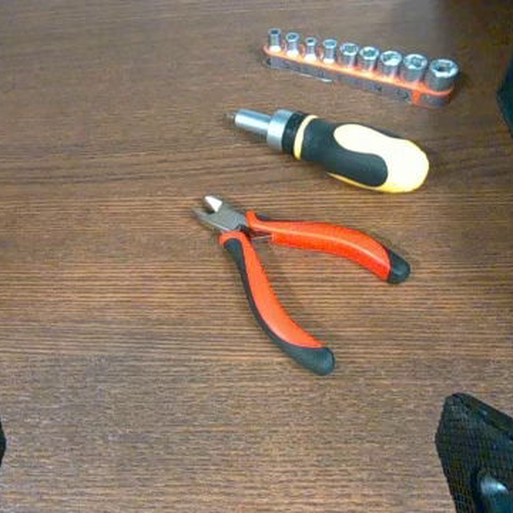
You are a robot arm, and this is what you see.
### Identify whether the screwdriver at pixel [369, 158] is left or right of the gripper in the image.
Going by the photo, right.

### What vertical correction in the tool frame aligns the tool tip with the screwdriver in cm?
Move 1.6 cm up.

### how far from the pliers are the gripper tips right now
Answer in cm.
Looks like 14.3 cm.

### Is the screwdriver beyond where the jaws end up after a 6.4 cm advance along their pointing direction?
yes

